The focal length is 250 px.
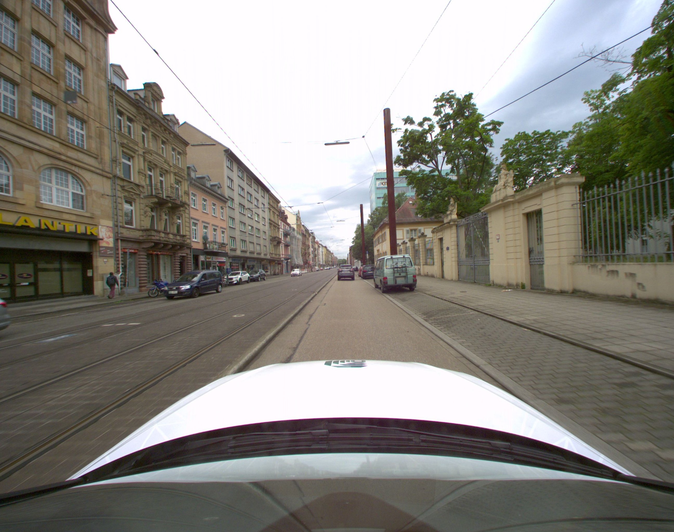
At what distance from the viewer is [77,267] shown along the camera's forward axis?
1697 centimetres

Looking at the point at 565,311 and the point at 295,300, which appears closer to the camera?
the point at 565,311

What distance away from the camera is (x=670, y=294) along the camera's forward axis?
233 inches

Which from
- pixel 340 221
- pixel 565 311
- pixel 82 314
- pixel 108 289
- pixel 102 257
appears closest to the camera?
pixel 565 311

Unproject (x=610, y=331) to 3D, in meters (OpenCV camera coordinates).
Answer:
(4.84, 1.19, 4.54)

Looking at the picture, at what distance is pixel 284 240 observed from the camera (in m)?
70.3

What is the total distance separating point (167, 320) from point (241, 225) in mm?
37092

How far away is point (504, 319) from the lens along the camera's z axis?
20.0 ft

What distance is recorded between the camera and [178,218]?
25.9 m

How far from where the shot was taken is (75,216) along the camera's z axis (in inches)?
607

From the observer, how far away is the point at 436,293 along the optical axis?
11.6 meters

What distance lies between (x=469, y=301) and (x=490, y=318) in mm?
2367

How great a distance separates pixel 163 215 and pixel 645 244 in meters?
28.8

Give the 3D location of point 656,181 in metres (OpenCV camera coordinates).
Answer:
(7.69, -2.00, 6.15)

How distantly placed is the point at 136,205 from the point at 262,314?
19.7 metres

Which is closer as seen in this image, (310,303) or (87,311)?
(310,303)

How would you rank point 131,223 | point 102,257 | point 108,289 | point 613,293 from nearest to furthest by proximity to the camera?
1. point 613,293
2. point 108,289
3. point 102,257
4. point 131,223

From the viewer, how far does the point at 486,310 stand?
7.10m

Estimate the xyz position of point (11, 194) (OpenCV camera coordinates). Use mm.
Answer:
(-16739, -3492, 12772)

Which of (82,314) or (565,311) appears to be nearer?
(565,311)

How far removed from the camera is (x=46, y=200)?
1441 cm

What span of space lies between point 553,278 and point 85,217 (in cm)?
2506

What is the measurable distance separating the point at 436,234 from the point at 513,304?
1319cm
